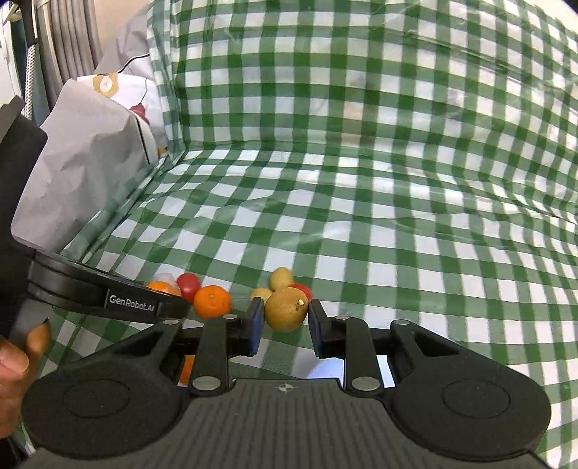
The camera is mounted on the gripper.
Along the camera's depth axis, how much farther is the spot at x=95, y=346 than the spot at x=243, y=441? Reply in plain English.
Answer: The front-to-back separation from the spot at x=243, y=441 back to the spot at x=95, y=346 is 18.6 cm.
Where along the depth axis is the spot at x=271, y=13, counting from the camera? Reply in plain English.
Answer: Looking through the camera, the spot at x=271, y=13 is about 34.9 cm away.
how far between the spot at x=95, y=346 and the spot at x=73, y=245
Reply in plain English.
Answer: A straight line from the spot at x=95, y=346 to the spot at x=73, y=245 would be 15.4 cm long.
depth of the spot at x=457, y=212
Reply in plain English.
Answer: The depth of the spot at x=457, y=212 is 35.4 cm.
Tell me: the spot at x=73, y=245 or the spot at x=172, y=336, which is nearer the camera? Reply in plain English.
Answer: Of the spot at x=73, y=245 and the spot at x=172, y=336, the lower depth value goes to the spot at x=172, y=336.
